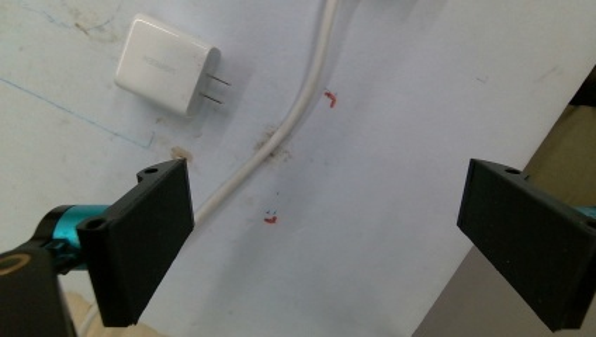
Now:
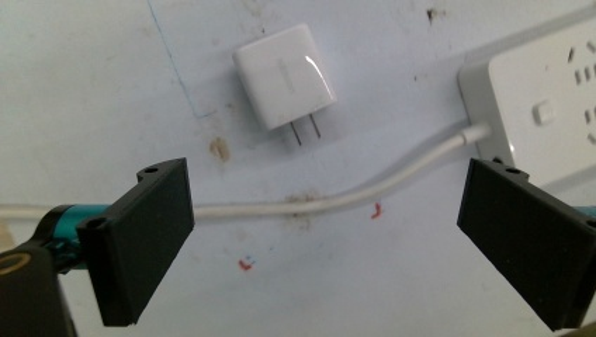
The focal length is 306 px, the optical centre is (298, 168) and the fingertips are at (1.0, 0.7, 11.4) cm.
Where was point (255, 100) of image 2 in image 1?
[158, 101]
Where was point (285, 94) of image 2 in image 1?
[171, 78]
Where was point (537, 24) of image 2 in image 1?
out of view
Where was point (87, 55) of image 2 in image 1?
[51, 169]
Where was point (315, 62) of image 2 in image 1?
[168, 35]
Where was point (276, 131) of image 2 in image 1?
[203, 108]
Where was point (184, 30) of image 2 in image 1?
[84, 97]
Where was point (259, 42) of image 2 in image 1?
[122, 59]
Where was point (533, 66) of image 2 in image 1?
out of view
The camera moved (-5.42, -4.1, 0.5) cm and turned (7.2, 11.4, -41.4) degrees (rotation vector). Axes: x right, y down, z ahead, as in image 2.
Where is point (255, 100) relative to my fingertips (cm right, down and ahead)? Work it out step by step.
Match in image 1: (158, 101)
Lens distortion: small
With the camera's turn undone = (158, 101) rotated by (-7.2, -11.4, 41.4) degrees = (164, 32)
Disparity in x = 164 - 255 = -91 px
Pixels from centre = 164 - 298 = -134 px
Depth = (focal length × move right - pixels from centre × move ahead) / disparity = (306 × (-5.42) - (-134) × 0.5) / (-91) = (-1658.52 - (-67)) / (-91) = -1591.52 / (-91) = 17.5 cm
Right of the camera = (x - centre x) × depth / focal length = (255 - 298) × 17.5 / 306 = -2.5 cm
Down from the camera = (y - centre y) × depth / focal length = (100 - 168) × 17.5 / 306 = -3.9 cm
From the fingertips = (right, down, depth) - fingertips = (-2.5, -3.9, 17.5) - (1.0, 0.7, 11.4) = (-3.5, -4.6, 6.1) cm
Between the fingers? no
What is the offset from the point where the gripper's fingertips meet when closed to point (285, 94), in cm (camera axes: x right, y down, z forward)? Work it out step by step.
Match in image 1: (171, 78)
Lens distortion: small
With the camera's turn undone = (171, 78) rotated by (-7.2, -11.4, 41.4) degrees = (191, 26)
Disparity in x = 191 - 285 = -94 px
Pixels from centre = 191 - 298 = -107 px
Depth = (focal length × move right - pixels from centre × move ahead) / disparity = (306 × (-5.42) - (-107) × 0.5) / (-94) = (-1658.52 - (-53.5)) / (-94) = -1605.02 / (-94) = 17.1 cm
Right of the camera = (x - centre x) × depth / focal length = (285 - 298) × 17.1 / 306 = -0.7 cm
Down from the camera = (y - centre y) × depth / focal length = (94 - 168) × 17.1 / 306 = -4.1 cm
From the fingertips = (right, down, depth) - fingertips = (-0.7, -4.1, 17.1) - (1.0, 0.7, 11.4) = (-1.7, -4.8, 5.7) cm
Between the fingers? no
